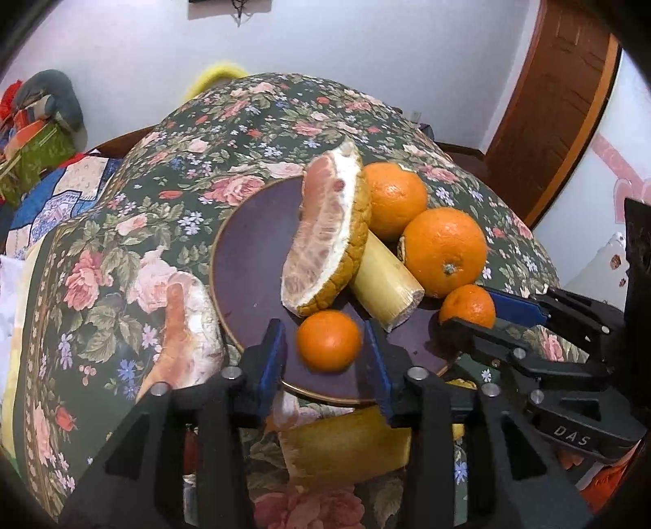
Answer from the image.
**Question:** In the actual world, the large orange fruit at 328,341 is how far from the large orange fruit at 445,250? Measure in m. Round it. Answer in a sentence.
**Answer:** Measured point to point, the large orange fruit at 328,341 and the large orange fruit at 445,250 are 0.09 metres apart.

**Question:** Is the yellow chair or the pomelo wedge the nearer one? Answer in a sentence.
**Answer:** The yellow chair and the pomelo wedge differ in depth, and the closer of them is the pomelo wedge.

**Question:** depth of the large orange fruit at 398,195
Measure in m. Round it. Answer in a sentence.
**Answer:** The range from the camera to the large orange fruit at 398,195 is 0.16 metres.

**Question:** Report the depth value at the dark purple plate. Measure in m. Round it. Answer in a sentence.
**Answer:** The camera is separated from the dark purple plate by 0.17 metres.

